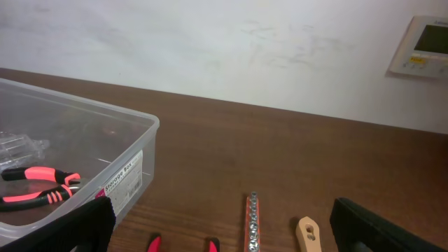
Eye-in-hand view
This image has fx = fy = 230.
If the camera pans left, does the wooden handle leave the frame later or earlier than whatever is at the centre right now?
earlier
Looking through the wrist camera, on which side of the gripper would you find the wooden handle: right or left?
right
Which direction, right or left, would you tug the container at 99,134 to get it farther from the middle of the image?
left
